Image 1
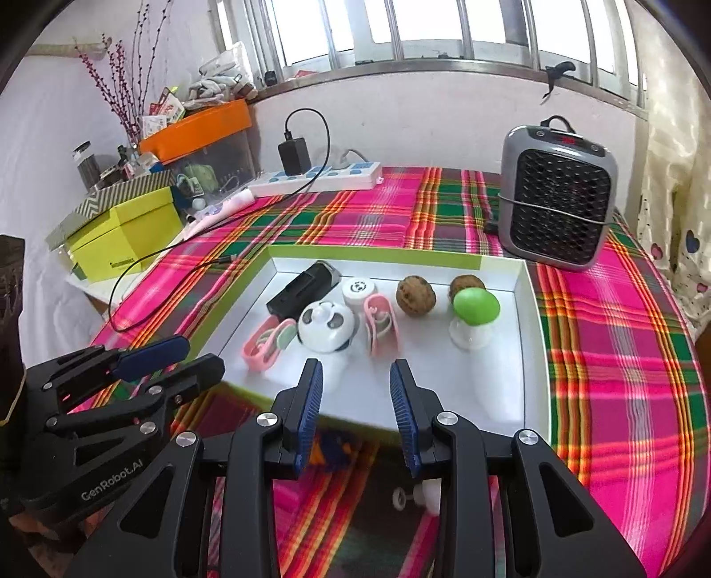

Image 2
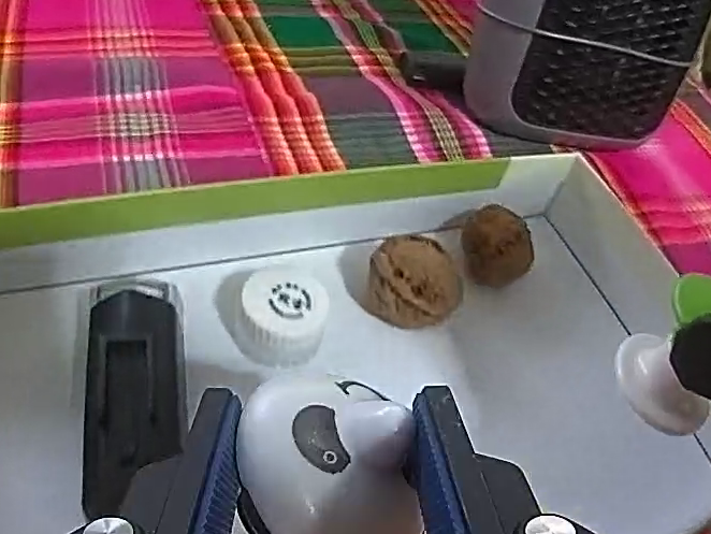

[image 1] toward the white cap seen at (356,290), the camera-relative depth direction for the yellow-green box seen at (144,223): closer
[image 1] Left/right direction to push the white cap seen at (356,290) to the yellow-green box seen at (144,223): left.
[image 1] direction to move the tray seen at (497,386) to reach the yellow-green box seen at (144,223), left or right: left
